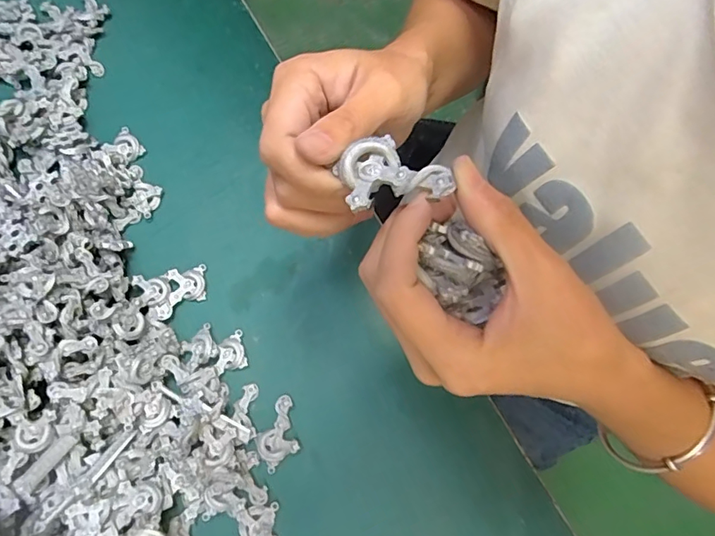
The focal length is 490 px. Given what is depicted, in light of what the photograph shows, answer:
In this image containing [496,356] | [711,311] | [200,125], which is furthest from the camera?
[200,125]

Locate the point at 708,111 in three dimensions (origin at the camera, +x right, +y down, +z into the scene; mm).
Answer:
(136, -61, 191)

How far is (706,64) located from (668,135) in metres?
0.028

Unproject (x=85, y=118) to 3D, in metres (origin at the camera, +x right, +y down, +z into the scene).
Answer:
(-0.238, -0.131, 0.432)

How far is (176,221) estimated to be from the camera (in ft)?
1.352

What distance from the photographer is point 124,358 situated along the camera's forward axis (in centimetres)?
34.7

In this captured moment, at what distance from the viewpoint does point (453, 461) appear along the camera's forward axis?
358mm

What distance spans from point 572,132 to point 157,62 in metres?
0.389

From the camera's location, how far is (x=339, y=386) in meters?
0.368

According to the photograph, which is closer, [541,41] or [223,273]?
[541,41]

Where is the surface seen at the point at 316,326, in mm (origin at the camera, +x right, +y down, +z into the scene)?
(-32, 45, 385)

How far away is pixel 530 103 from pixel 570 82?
20 millimetres

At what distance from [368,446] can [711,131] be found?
0.280m

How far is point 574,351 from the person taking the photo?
0.183m

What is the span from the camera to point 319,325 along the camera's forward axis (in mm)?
385

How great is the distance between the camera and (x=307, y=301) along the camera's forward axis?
392 mm

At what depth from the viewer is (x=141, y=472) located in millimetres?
338

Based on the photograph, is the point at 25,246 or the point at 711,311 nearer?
the point at 711,311

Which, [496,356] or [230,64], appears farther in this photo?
[230,64]

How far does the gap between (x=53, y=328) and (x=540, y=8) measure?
13.73 inches

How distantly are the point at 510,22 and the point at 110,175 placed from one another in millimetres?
315

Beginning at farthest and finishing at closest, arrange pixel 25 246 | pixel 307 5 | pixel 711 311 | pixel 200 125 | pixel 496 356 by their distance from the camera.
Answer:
pixel 307 5 → pixel 200 125 → pixel 25 246 → pixel 711 311 → pixel 496 356

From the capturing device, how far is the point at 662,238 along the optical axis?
0.214m
